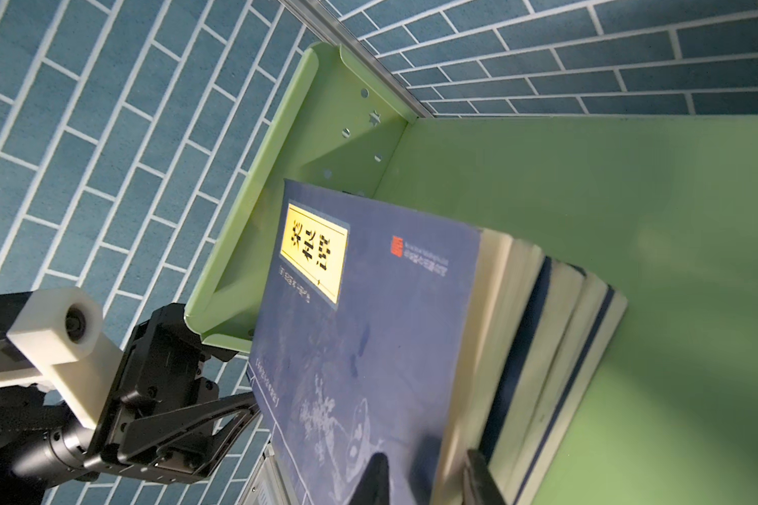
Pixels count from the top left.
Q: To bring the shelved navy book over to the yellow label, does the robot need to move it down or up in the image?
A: up
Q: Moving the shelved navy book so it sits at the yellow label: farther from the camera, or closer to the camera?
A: farther
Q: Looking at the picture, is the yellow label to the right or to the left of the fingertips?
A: left
